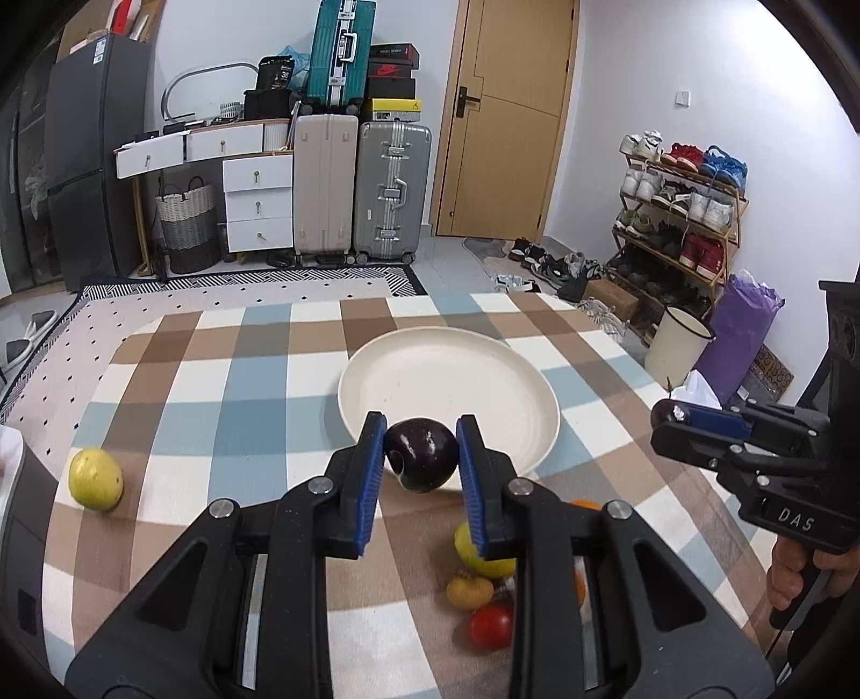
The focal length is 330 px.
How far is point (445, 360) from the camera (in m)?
0.414
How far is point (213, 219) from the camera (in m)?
1.687
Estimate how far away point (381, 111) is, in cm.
157.2
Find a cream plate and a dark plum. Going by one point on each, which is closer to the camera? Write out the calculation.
Cream plate: pixel (446, 387), depth ≈ 38.1 cm
Dark plum: pixel (422, 455), depth ≈ 11.3 cm
Comparison: 11.3 < 38.1
Answer: dark plum
